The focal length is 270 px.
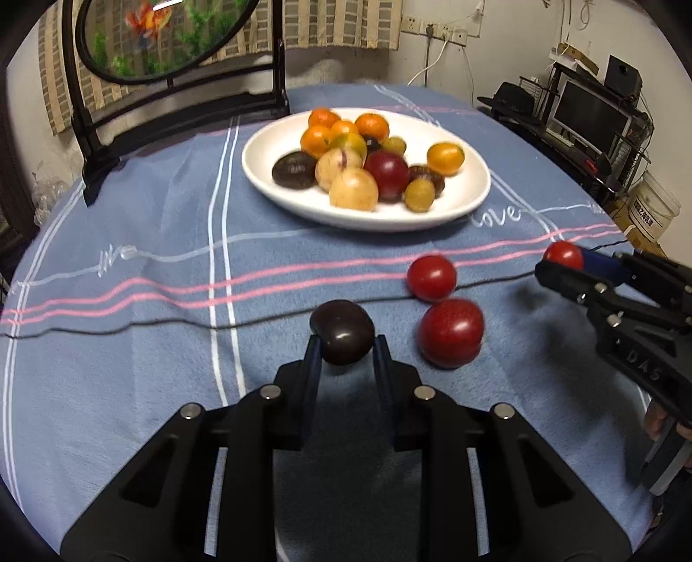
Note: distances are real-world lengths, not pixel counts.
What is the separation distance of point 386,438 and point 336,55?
1.140 metres

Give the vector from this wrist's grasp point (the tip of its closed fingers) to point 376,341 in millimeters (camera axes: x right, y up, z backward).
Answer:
(14, 5, 14)

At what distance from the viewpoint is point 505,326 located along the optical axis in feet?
0.521

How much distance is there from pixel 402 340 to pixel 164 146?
0.458 meters

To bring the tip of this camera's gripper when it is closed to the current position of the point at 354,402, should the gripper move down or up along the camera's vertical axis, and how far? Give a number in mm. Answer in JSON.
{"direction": "down", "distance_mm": 34}

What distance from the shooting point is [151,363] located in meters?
0.128

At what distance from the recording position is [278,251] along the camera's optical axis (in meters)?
0.190

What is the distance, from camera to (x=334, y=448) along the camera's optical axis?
0.114m

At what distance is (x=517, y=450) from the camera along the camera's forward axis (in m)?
0.047

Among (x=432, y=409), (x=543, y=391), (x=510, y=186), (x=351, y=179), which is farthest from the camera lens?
(x=510, y=186)

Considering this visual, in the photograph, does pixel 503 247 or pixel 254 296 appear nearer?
pixel 254 296

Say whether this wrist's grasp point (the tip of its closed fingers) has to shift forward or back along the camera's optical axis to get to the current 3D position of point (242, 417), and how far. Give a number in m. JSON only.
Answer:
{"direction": "back", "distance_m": 0.066}

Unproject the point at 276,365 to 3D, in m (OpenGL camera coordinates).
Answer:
(-0.040, -0.052, -0.143)

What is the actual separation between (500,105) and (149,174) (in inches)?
50.27

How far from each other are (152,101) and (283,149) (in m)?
0.248

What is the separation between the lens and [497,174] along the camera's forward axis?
27.9 cm

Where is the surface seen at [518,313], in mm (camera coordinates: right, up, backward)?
(128, -29, -165)

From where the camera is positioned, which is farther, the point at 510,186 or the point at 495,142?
the point at 495,142

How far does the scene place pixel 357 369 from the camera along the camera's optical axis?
14.2 cm

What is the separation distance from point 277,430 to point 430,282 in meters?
0.123

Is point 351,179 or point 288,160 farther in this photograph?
point 288,160

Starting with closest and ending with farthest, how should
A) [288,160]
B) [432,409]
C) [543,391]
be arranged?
[432,409]
[543,391]
[288,160]

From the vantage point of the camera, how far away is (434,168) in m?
0.258

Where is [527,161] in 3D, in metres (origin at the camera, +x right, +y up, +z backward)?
(0.279, 0.173, -0.311)

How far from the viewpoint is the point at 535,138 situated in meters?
0.794

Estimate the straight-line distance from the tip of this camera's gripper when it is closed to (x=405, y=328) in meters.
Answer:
0.046

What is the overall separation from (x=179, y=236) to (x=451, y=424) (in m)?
0.236
